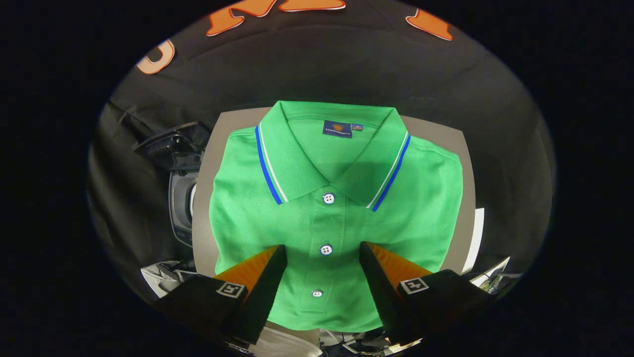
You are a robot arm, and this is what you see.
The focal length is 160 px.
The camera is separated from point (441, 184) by 174 millimeters.
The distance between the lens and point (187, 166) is 431 millimeters.
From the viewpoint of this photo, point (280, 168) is 171 millimeters away.
